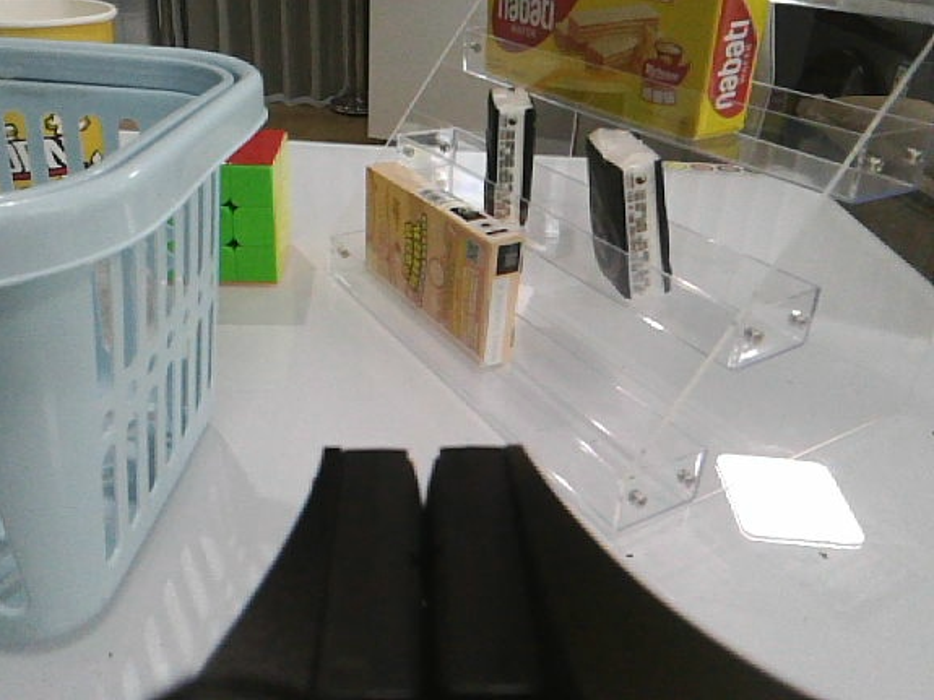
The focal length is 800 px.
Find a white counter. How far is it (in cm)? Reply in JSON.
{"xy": [319, 392], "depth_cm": 46.1}
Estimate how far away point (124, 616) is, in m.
0.316
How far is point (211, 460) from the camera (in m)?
0.403
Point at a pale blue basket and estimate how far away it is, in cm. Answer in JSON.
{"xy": [43, 231], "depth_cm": 20.0}
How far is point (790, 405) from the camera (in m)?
0.472
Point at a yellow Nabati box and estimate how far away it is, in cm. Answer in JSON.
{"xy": [626, 26], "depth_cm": 44.8}
